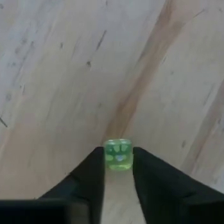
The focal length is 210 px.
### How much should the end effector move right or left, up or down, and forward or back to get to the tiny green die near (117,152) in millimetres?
Move 0 mm to the left, 2 mm up and 2 mm back.

